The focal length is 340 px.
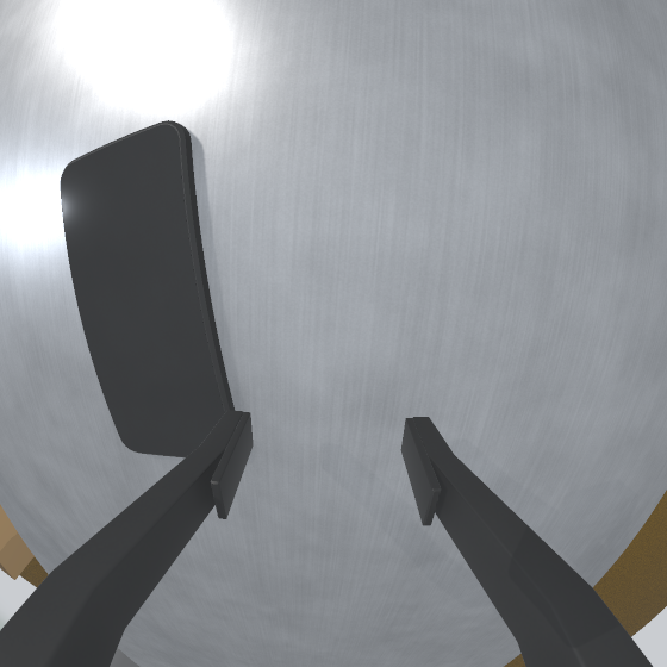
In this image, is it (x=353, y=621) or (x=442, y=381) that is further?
(x=353, y=621)

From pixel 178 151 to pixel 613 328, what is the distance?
7.85 inches

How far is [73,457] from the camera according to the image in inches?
6.93

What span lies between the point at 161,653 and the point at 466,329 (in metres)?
0.64

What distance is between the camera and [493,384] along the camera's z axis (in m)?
0.13

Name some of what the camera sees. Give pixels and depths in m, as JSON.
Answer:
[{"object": "phone", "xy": [145, 288], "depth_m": 0.125}]

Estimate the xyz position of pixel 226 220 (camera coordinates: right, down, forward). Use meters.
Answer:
(-0.041, -0.043, 0.122)

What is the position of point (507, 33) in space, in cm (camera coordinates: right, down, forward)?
(7.0, -12.1, 8.7)

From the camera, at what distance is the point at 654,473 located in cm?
14.5

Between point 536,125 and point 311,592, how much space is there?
0.30 m

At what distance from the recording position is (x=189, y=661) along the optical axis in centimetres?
31.6

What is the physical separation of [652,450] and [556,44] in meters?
0.23

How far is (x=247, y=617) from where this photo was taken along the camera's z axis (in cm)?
22.1

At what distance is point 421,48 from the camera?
0.09 meters

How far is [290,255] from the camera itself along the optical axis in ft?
0.41

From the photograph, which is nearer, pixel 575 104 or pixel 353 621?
pixel 575 104

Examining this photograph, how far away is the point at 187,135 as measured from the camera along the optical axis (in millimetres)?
108

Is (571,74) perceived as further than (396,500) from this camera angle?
No
